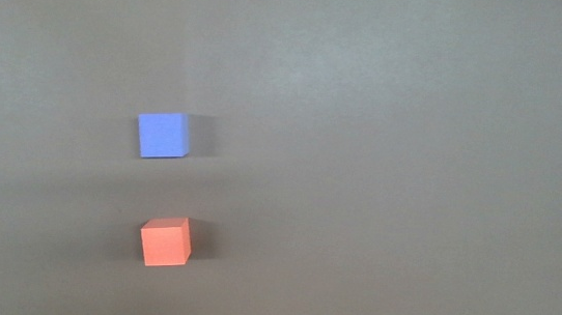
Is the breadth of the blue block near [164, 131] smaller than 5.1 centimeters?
Nope.
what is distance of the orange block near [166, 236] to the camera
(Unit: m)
Approximately 0.602 meters.
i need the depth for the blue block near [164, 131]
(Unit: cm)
Approximately 56.3 centimeters.
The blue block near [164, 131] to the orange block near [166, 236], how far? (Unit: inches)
Approximately 6.1 inches.
